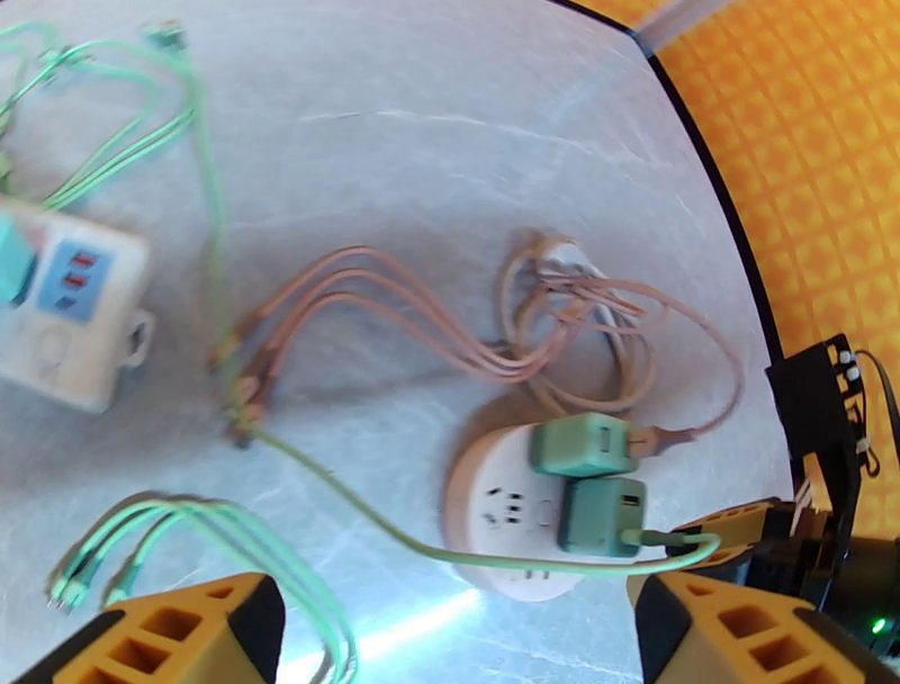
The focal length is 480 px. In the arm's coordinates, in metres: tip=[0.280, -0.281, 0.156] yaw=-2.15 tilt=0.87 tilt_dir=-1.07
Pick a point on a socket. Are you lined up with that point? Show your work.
Socket: pixel (495, 529)
Where the gripper would land if lowered straight down: (309, 529)
Gap right in the picture ≈ 0.088 m
Gap up in the picture ≈ 0.002 m
Picture right, in the arm's axes = (cos(yaw), sin(yaw)) = (cos(-2.15), sin(-2.15)) = (-0.547, -0.837)
Picture up, in the arm's axes = (-sin(yaw), cos(yaw)) = (0.837, -0.547)
Move = gap right × picture right + gap up × picture up = 0.088 × (-0.547, -0.837) + 0.002 × (0.837, -0.547) = (-0.046, -0.075) m
Goal = tip + move = (0.280, -0.281) + (-0.046, -0.075) = (0.234, -0.356) m
Length of the move = √((-0.046)² + (-0.075)²) = 0.088 m
Lined up (within 0.02 m)? 0.088 ≥ 0.02, so no
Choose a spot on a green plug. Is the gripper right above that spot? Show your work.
Green plug: pixel (603, 515)
Where the gripper would land if lowered straight down: (309, 529)
Gap right in the picture ≈ 0.131 m
Gap up in the picture ≈ 0.007 m
Picture right, in the arm's axes = (cos(yaw), sin(yaw)) = (cos(-2.15), sin(-2.15)) = (-0.547, -0.837)
Picture up, in the arm's axes = (-sin(yaw), cos(yaw)) = (0.837, -0.547)
Move = gap right × picture right + gap up × picture up = 0.131 × (-0.547, -0.837) + 0.007 × (0.837, -0.547) = (-0.066, -0.113) m
Goal = tip + move = (0.280, -0.281) + (-0.066, -0.113) = (0.214, -0.394) m
Length of the move = √((-0.066)² + (-0.113)²) = 0.131 m
Lined up (within 0.02 m)? 0.131 ≥ 0.02, so no
